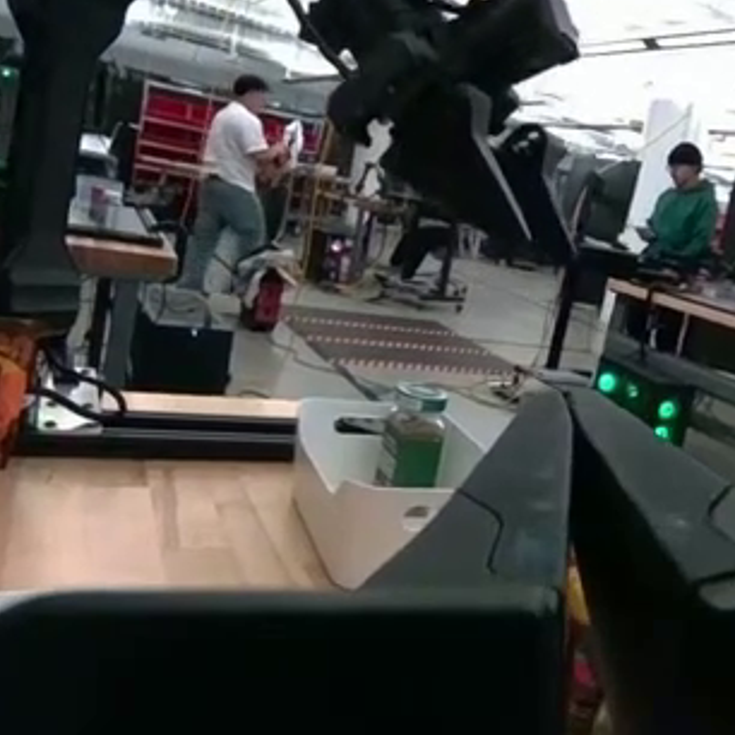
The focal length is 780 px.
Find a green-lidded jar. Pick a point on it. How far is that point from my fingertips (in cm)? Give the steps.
Where the fingertips would meet: pixel (553, 430), depth ≈ 10.9 cm
Green-lidded jar: pixel (414, 423), depth ≈ 63.7 cm
Forward = object depth − fingertip depth = 63.7 − 10.9 = 52.8 cm
Right of the fingertips ≈ -6.3 cm
Down from the fingertips ≈ 8.4 cm
Distance = √(forward² + right² + down²) = √(52.8² + (-6.3)² + 8.4²) = 53.8 cm
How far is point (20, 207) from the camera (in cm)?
60.6
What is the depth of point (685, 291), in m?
3.891
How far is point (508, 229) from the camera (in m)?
0.379
